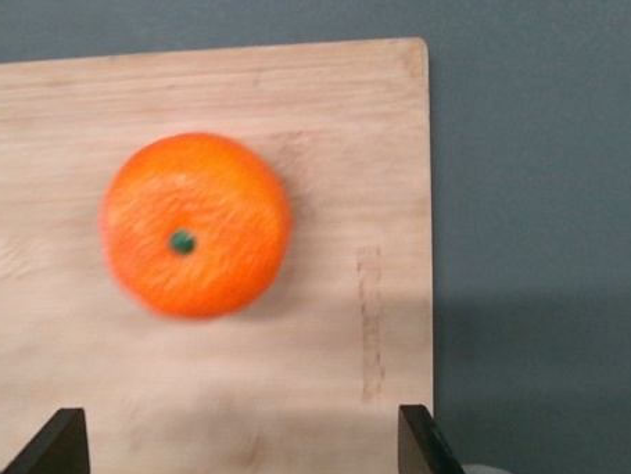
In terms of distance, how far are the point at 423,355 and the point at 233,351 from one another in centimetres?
8.3

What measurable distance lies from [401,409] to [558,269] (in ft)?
0.438

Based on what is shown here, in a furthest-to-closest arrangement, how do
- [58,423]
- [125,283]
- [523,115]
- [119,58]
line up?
[523,115]
[119,58]
[125,283]
[58,423]

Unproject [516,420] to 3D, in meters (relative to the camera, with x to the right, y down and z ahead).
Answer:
(0.093, 0.085, 0.255)

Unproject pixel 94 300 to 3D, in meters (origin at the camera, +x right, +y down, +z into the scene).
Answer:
(-0.098, 0.028, 0.231)

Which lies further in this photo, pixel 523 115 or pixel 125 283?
pixel 523 115

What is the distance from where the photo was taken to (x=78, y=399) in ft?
0.780

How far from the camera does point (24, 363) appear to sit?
235 millimetres

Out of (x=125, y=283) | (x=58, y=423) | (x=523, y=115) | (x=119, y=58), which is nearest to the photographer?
(x=58, y=423)

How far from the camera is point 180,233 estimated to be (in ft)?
0.564

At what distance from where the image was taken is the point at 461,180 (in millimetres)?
240

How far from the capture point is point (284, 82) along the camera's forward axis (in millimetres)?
218

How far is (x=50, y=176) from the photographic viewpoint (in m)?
0.223

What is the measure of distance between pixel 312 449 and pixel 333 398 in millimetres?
26

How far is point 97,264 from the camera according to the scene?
0.750 feet

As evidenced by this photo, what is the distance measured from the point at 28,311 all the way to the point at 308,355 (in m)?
0.127

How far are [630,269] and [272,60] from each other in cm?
18.2

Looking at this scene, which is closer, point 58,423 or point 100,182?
point 58,423

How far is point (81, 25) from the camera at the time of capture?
0.227 metres

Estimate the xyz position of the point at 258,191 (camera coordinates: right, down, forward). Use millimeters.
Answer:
(-19, -15, 177)

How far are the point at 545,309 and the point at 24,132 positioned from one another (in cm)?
24.2

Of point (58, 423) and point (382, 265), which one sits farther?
point (382, 265)

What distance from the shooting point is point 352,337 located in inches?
9.22
